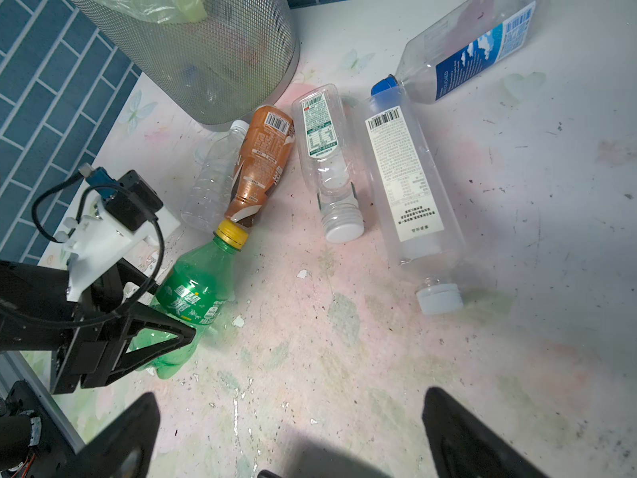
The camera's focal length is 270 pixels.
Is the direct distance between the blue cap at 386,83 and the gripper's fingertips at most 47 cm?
yes

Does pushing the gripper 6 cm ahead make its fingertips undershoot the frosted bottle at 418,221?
yes

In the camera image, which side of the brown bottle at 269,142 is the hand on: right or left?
right

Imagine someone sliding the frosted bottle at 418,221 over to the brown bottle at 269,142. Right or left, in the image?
left

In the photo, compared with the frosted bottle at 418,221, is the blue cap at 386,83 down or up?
up

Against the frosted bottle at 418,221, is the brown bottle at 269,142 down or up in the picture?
up

